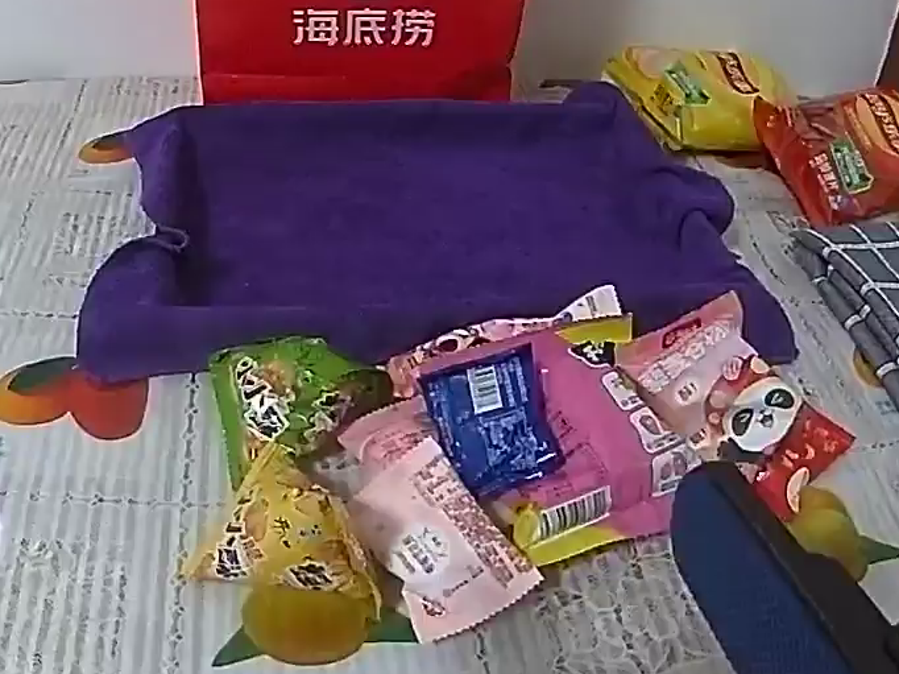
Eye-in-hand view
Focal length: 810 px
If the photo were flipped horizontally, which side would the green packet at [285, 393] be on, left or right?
right

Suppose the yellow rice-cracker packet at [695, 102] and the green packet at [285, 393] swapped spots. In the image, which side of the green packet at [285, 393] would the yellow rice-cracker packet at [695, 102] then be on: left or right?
left

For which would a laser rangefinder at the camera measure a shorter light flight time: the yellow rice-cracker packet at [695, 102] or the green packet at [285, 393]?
the green packet

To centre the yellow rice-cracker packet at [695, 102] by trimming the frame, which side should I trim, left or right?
left

